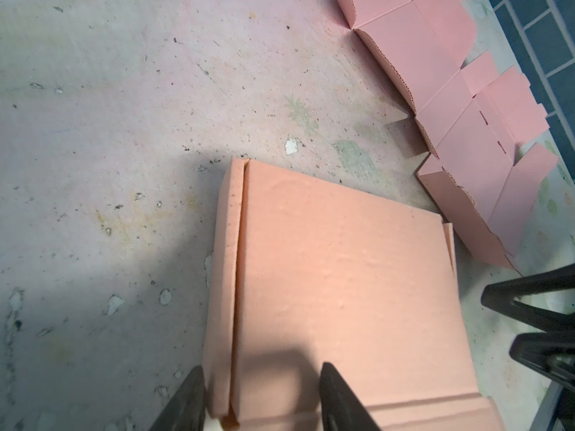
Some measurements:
distance camera the spot at 230,177
Options: 0.11 m | 0.17 m
-> 0.11 m
The spot at 468,66 vs the spot at 247,411: is the first one nearer the camera?
Options: No | Yes
-> No
Measure how far the spot at 468,66 and the spot at 230,177 are from each other.
Options: 1.37 m | 0.39 m | 0.90 m | 0.59 m
-> 0.39 m
Compare the depth of the spot at 413,62 and the spot at 296,295; which is closer to the camera?
Options: the spot at 296,295 | the spot at 413,62
-> the spot at 296,295
